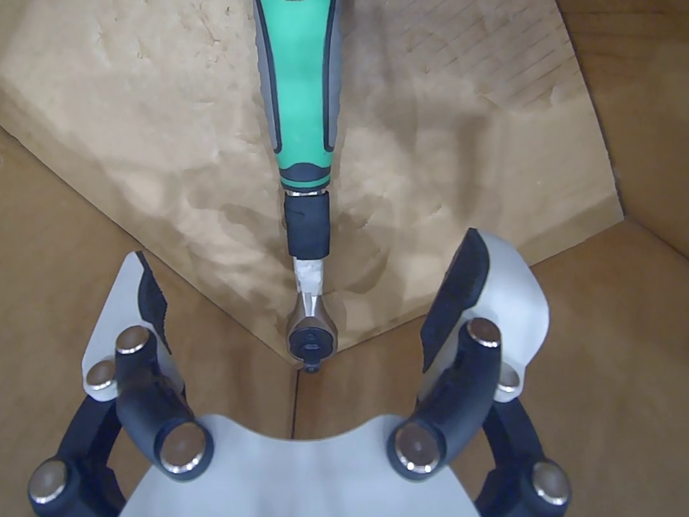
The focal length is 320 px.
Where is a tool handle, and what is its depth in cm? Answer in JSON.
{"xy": [297, 30], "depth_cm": 9.5}
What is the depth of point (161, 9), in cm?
11.9
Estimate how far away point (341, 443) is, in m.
0.060
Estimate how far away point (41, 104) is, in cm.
14.1
